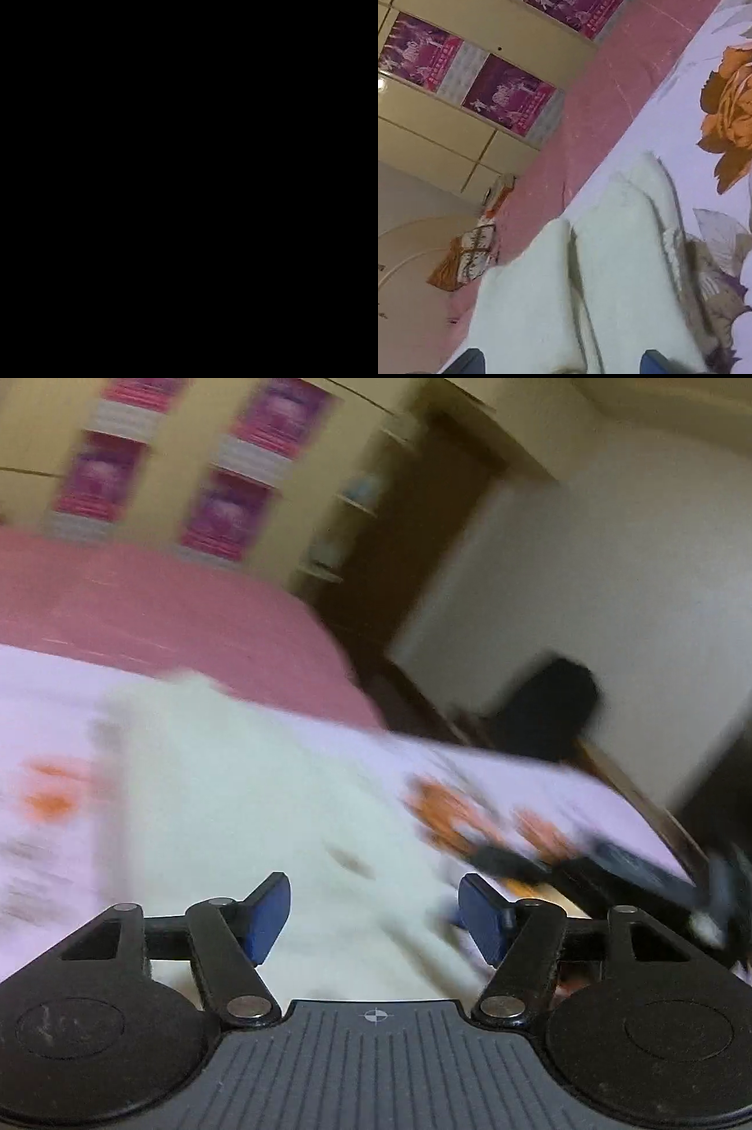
- depth to the spot at (583, 90): 5.4 feet.
- the spot at (751, 211) z-depth: 0.6 feet.
- the spot at (692, 338) distance from viewpoint: 0.5 feet.
- est. distance the spot at (751, 211) to the spot at (692, 338): 0.2 feet.
- measured depth of the spot at (446, 188): 8.9 feet.
- closest between the spot at (507, 41) and the spot at (472, 173): The spot at (507, 41).
- the spot at (446, 188) to the spot at (507, 41) straight line: 3.6 feet.
